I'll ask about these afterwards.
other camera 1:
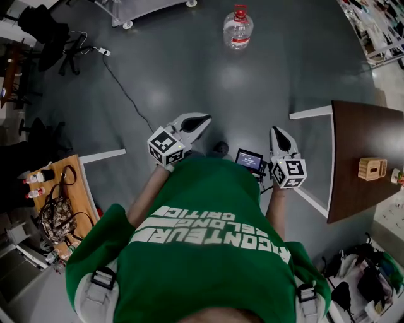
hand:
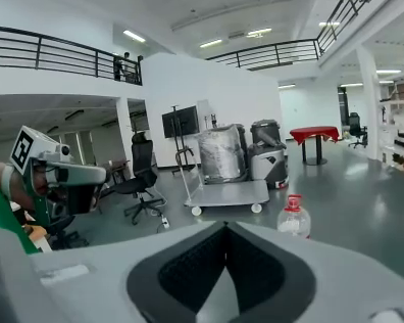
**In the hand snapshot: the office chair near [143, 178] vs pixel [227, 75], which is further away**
It would be pixel [227, 75].

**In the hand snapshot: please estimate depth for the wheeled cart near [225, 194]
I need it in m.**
I'd estimate 2.04 meters.

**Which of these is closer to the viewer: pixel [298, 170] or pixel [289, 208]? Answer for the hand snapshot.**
Pixel [289, 208], I think.

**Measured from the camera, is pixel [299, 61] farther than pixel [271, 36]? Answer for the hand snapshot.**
No

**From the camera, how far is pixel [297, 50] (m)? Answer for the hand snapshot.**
Approximately 3.95 meters.

